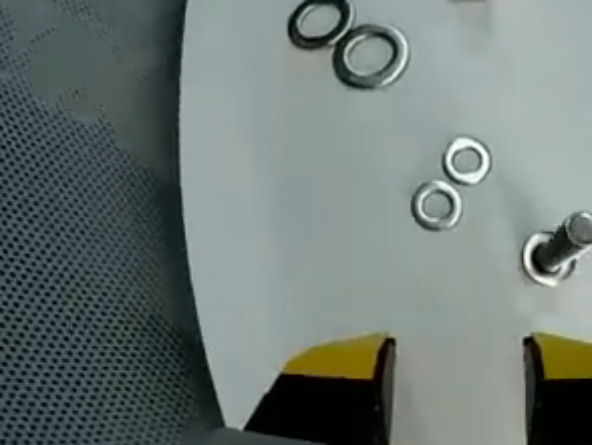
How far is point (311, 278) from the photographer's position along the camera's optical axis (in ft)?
0.57

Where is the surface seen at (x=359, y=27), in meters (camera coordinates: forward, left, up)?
(0.190, -0.027, 0.094)

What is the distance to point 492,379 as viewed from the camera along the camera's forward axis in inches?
5.45

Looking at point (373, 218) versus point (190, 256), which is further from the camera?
point (190, 256)

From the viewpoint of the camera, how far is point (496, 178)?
0.498ft

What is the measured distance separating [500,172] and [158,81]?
20.3cm

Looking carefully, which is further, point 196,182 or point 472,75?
point 196,182

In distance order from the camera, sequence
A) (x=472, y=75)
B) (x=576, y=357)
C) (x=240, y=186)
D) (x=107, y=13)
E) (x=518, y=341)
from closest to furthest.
1. (x=576, y=357)
2. (x=518, y=341)
3. (x=472, y=75)
4. (x=240, y=186)
5. (x=107, y=13)

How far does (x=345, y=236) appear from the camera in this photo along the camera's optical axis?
17.2cm

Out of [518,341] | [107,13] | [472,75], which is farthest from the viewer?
[107,13]

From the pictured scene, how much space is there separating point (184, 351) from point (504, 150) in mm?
179

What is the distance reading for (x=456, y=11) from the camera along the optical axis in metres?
0.17

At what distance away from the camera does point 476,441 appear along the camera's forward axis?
0.446ft

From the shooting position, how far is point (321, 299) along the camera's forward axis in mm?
170

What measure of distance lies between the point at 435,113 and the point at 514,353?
4.05 inches

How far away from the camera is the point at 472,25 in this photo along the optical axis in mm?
169

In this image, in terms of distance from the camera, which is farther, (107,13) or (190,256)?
(107,13)

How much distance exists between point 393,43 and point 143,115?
14.8cm

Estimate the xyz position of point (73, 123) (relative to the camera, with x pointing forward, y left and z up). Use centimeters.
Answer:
(19.7, 12.0, 4.3)

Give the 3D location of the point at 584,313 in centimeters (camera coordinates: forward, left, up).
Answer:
(12.9, -10.2, -3.8)

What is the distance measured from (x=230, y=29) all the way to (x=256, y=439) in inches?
8.34

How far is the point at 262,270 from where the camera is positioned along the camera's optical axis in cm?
18.3

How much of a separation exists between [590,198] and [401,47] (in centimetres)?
10.8
